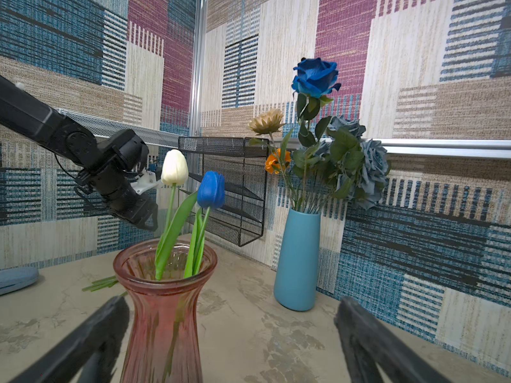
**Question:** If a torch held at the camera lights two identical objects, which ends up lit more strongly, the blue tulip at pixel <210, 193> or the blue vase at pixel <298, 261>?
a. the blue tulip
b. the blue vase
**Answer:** a

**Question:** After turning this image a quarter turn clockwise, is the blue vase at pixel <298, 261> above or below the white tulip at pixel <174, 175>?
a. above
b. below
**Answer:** b

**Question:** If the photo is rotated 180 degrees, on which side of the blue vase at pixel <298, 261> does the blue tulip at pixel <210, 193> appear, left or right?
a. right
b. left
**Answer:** a

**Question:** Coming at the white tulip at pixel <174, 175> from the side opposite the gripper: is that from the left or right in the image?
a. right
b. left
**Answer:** b

